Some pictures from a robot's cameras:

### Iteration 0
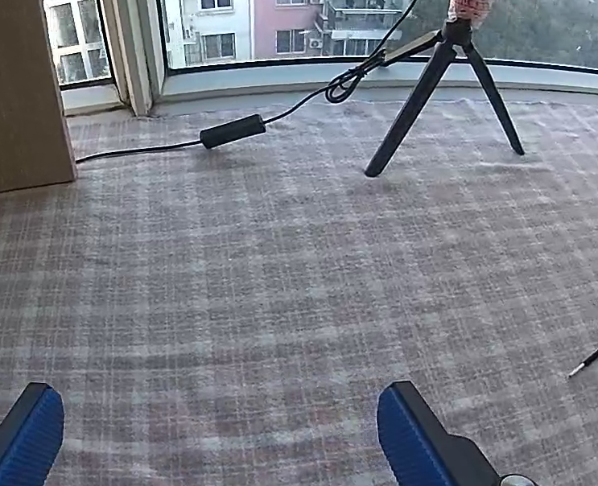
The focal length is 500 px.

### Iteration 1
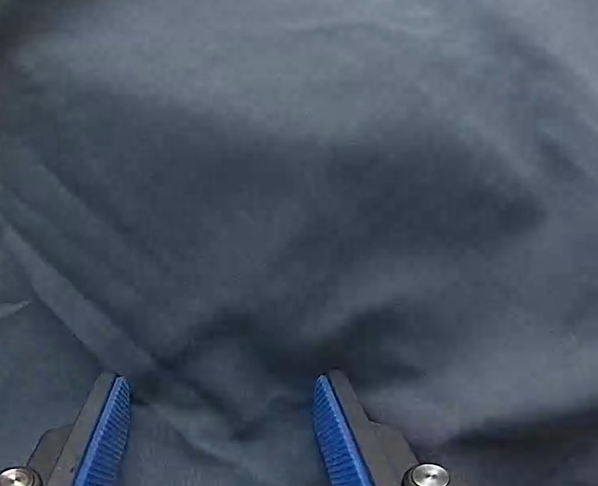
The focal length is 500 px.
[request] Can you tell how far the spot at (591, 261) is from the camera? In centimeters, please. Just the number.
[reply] 11.8
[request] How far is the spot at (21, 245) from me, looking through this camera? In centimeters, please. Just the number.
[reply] 11.3
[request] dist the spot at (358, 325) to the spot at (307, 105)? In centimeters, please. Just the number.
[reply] 5.3
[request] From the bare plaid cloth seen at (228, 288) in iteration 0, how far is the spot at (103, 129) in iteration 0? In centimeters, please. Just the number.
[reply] 26.8
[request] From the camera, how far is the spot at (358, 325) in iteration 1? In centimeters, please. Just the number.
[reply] 11.3
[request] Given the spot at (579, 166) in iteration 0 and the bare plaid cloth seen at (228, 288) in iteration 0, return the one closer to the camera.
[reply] bare plaid cloth seen at (228, 288) in iteration 0
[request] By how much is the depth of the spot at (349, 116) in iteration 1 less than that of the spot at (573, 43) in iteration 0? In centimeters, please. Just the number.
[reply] 52.5
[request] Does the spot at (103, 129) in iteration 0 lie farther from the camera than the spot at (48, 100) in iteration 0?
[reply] Yep.
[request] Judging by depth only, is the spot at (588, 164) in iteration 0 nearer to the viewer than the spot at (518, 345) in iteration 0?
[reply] Nope.
